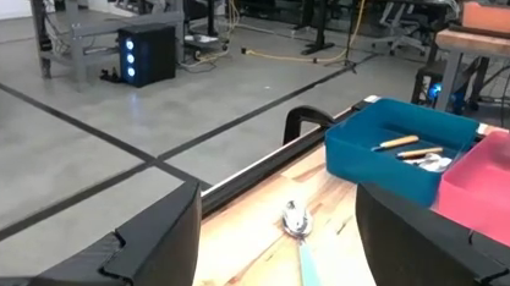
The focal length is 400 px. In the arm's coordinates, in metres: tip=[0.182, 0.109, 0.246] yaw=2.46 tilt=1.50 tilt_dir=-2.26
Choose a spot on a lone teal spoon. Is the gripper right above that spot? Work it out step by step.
Lone teal spoon: at (306, 273)
Spot straight below the gripper: below the picture
Offset right in the picture ≈ 0.073 m
Offset up in the picture ≈ 0.236 m
Picture right, in the arm's axes = (cos(yaw), sin(yaw)) = (cos(2.46), sin(2.46)) = (-0.777, 0.630)
Picture up, in the arm's axes = (-sin(yaw), cos(yaw)) = (-0.630, -0.777)
Move = offset right * picture right + offset up * picture up = 0.073 * (-0.777, 0.630) + 0.236 * (-0.630, -0.777) = (-0.205, -0.137) m
Goal = tip + move = (0.182, 0.109) + (-0.205, -0.137) = (-0.023, -0.028) m
Distance to move = sqrt((-0.205)^2 + (-0.137)^2) = 0.247 m
Lined up (within 0.02 m)? 0.247 >= 0.02, so no
